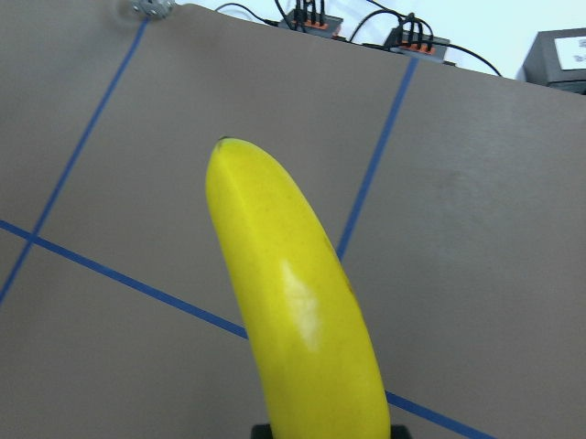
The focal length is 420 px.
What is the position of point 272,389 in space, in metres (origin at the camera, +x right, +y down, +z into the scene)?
(-0.007, 0.056, 0.139)

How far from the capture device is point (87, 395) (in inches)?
21.25

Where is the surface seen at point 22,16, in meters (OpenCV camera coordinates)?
(-0.430, -0.320, 0.666)

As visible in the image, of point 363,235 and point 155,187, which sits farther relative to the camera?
point 155,187

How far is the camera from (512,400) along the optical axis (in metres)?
0.40

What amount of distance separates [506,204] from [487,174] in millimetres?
41

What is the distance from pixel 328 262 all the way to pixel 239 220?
1.48 inches

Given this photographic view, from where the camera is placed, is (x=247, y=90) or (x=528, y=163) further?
(x=247, y=90)

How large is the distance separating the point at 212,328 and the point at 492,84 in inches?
17.96

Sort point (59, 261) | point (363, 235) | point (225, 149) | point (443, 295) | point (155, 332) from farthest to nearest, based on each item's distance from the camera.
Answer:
point (59, 261) → point (155, 332) → point (363, 235) → point (443, 295) → point (225, 149)

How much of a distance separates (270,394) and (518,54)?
2.113 feet

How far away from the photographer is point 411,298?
1.506 feet

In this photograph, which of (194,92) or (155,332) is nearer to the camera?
(155,332)

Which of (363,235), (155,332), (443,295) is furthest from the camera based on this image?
(155,332)

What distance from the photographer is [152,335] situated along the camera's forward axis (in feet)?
1.81

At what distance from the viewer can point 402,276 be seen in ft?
1.54

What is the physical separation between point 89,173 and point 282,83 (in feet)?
1.01

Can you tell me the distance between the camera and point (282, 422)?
0.14 m

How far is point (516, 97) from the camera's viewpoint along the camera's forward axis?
49.4 cm

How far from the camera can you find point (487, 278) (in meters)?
0.44

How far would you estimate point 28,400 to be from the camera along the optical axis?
0.55m

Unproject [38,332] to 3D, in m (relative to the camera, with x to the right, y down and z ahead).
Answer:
(-0.344, 0.155, 0.569)

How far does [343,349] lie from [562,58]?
0.55m
